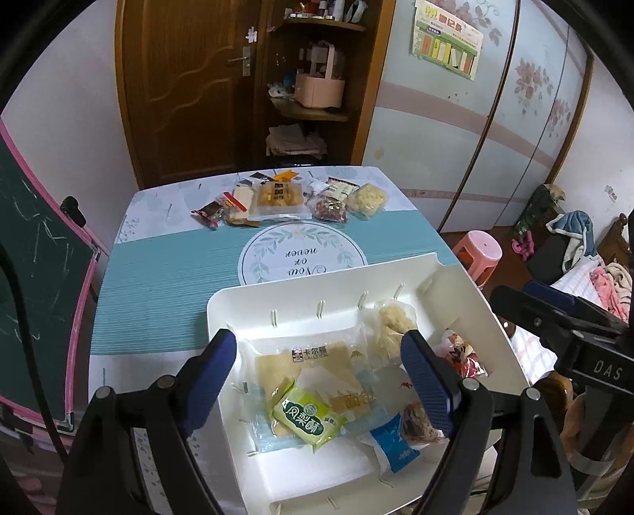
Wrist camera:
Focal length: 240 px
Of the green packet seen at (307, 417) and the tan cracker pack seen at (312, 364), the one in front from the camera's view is the green packet.
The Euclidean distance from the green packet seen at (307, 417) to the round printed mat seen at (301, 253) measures 25 cm.
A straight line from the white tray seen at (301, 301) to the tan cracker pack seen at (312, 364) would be 7 cm long.
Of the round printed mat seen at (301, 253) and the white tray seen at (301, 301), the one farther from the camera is the round printed mat.
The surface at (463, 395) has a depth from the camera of 7 cm.
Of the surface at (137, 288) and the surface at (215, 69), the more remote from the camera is the surface at (215, 69).
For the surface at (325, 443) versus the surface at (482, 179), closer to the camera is the surface at (325, 443).
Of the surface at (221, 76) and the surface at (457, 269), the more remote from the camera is the surface at (221, 76).
